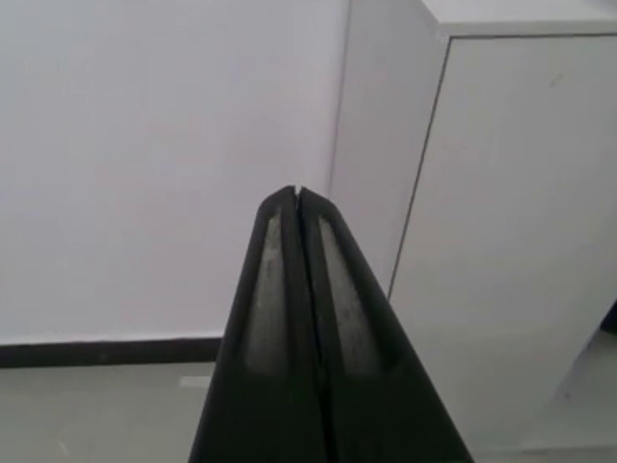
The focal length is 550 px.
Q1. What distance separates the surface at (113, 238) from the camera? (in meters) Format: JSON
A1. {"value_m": 0.935}

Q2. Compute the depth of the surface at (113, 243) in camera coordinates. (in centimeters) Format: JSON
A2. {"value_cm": 94.4}

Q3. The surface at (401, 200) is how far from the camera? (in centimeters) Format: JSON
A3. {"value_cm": 53.8}

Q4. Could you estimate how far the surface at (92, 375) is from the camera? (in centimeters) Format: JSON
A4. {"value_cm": 114.2}

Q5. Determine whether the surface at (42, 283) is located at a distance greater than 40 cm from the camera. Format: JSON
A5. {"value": true}

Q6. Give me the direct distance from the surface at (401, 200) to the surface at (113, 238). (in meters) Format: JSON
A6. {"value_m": 0.589}

